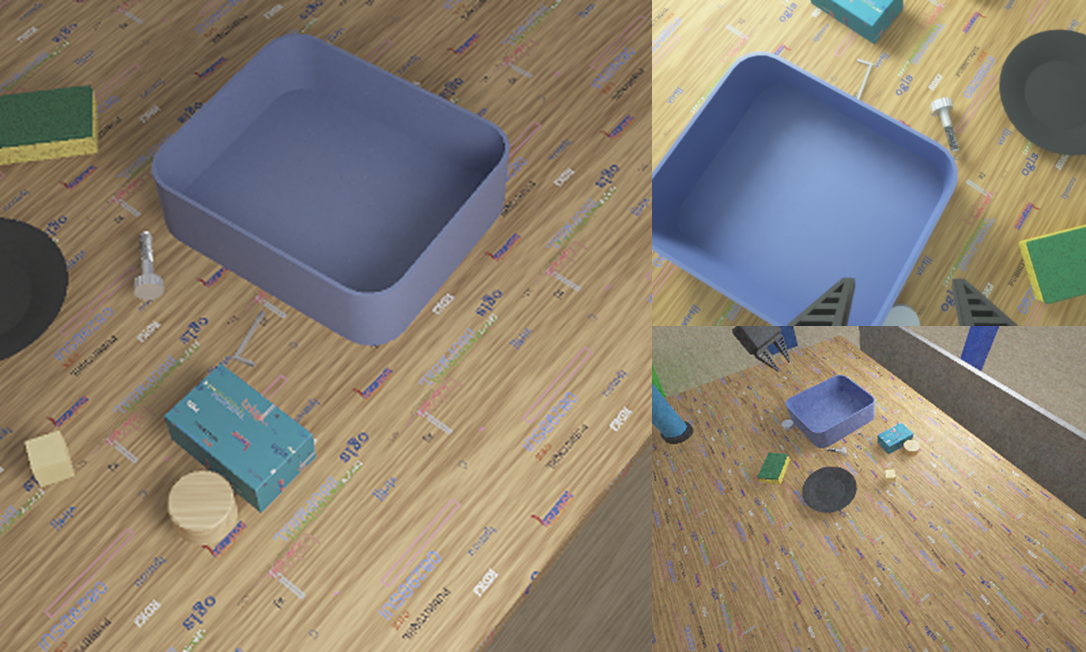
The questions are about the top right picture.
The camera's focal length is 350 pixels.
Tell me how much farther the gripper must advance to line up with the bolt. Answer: 0.250 m
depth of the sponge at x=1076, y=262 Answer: 0.342 m
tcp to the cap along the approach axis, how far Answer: 0.148 m
